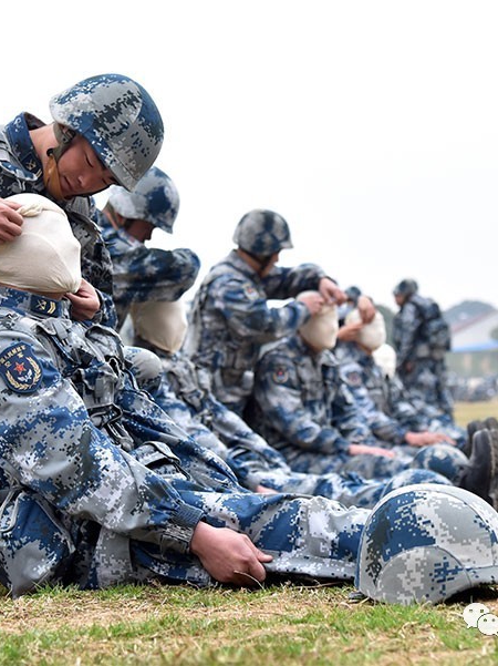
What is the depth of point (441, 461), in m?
7.020
